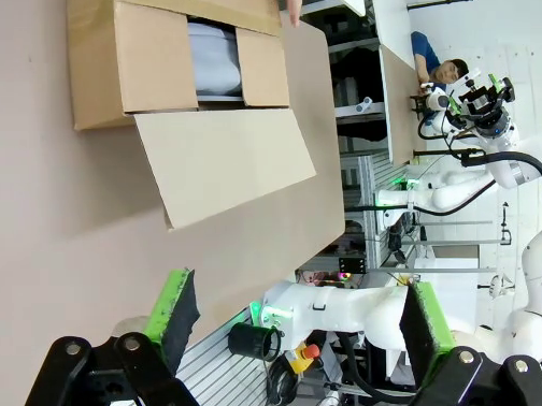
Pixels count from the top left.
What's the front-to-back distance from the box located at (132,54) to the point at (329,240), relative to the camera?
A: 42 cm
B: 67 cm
B
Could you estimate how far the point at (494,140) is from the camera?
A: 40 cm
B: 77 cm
B
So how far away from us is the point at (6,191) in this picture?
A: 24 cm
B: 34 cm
B
